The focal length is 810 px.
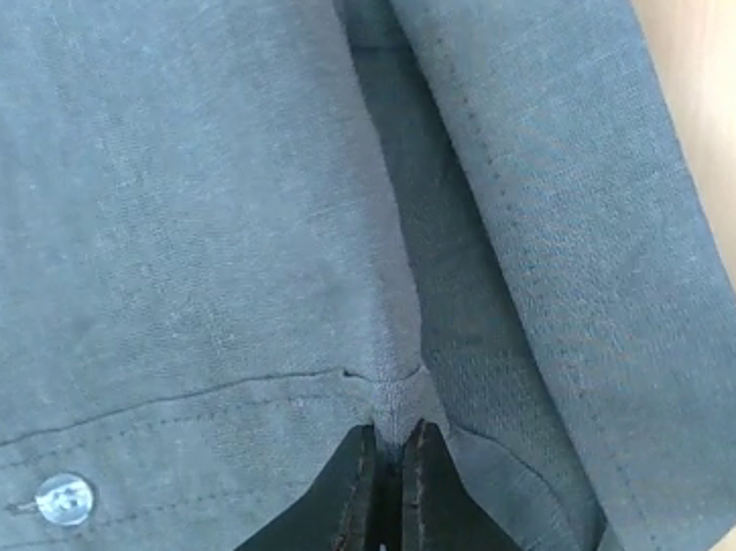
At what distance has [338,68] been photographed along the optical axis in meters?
0.16

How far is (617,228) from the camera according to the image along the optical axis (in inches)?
6.17

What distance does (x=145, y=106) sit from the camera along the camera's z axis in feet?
0.56

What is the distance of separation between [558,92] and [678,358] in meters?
0.06

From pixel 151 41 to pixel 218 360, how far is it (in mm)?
66

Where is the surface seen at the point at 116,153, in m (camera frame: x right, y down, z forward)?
(-0.053, -0.025, 0.175)

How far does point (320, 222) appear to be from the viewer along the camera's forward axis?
0.16 meters

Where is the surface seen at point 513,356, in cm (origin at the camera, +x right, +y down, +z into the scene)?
(3.1, 1.8, 17.1)

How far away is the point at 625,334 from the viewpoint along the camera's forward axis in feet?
0.52

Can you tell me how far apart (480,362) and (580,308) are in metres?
0.03

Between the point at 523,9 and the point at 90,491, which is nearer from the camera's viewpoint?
the point at 523,9

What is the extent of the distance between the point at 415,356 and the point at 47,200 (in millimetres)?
88

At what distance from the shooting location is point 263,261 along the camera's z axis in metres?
0.17

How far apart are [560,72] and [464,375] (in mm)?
65

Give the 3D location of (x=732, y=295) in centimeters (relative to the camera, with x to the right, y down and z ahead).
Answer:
(7.3, 0.4, 15.6)

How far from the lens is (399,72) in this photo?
17.0 centimetres

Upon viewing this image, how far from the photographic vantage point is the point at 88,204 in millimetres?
178

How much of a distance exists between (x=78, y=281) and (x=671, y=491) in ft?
0.45

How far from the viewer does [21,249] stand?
184 mm
